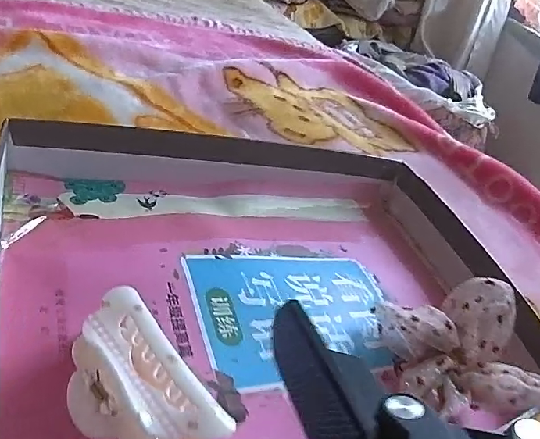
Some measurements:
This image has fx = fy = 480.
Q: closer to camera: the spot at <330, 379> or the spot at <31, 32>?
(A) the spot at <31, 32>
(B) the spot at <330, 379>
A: B
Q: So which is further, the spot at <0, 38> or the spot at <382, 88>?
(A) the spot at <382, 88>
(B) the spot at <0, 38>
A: A
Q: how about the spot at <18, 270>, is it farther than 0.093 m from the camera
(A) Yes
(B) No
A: A
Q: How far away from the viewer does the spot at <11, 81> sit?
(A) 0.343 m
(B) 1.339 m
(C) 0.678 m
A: A
